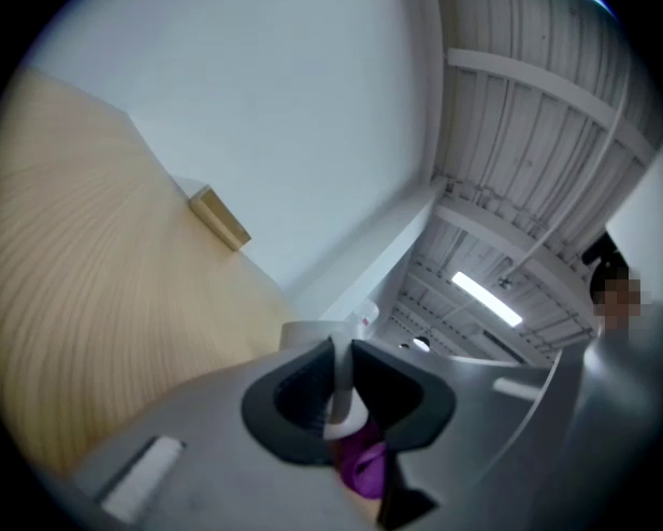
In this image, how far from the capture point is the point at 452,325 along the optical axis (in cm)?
346.6

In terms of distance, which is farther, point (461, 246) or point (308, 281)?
point (461, 246)

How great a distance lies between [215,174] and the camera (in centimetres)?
43.4

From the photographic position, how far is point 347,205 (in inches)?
39.46

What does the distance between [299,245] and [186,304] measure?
2.620ft

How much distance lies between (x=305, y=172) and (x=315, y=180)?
0.235ft

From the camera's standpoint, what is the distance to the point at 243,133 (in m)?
0.414

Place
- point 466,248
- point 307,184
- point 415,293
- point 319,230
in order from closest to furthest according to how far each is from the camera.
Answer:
point 307,184
point 319,230
point 466,248
point 415,293

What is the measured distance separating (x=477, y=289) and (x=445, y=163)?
1.570m

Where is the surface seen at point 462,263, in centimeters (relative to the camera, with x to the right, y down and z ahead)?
(214.9, -1.8, 220.7)

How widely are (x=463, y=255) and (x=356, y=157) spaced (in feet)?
7.718

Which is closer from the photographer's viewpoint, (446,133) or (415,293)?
(446,133)

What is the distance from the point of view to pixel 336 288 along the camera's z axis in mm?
1151

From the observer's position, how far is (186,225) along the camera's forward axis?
27.4cm

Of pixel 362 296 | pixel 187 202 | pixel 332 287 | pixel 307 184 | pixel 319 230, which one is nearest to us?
pixel 187 202

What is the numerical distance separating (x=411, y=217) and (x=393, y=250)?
342 mm

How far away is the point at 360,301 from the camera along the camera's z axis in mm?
1507

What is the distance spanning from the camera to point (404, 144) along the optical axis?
999mm

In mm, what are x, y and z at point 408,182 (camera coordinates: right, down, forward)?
(751, -810, 1367)

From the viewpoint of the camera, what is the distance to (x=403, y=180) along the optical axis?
1283 millimetres

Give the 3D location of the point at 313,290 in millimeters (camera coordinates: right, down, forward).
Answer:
(-135, 188, 1181)

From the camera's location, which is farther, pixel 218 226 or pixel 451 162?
pixel 451 162

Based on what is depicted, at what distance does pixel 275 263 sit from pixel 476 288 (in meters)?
2.258
